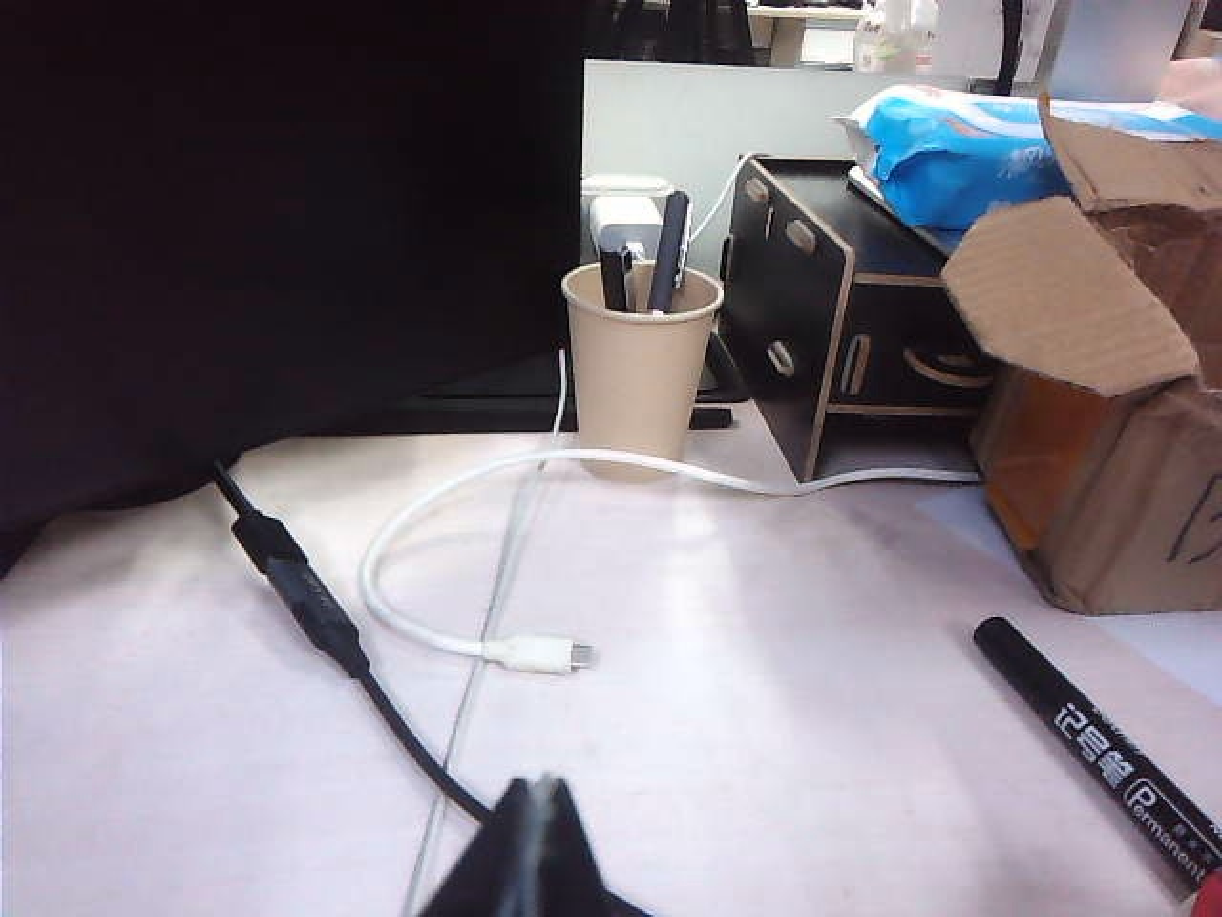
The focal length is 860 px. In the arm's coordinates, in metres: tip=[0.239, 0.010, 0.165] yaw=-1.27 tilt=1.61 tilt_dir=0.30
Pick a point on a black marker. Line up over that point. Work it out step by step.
Black marker: at (1098, 747)
Going straight down, the gripper lands: below the picture
Error right in the picture ≈ 0.171 m
Error up in the picture ≈ 0.145 m
Picture right, in the arm's axes = (cos(yaw), sin(yaw)) = (cos(-1.27), sin(-1.27)) = (0.296, -0.955)
Picture up, in the arm's axes = (-sin(yaw), cos(yaw)) = (0.955, 0.296)
Move = error right · picture right + error up · picture up = 0.171 · (0.296, -0.955) + 0.145 · (0.955, 0.296) = (0.189, -0.120) m
Target = tip + move = (0.239, 0.010) + (0.189, -0.120) = (0.428, -0.110) m
Length of the move = √(0.189² + (-0.120)²) = 0.224 m
Lined up before moving (within 0.02 m)? 0.224 ≥ 0.02, so no
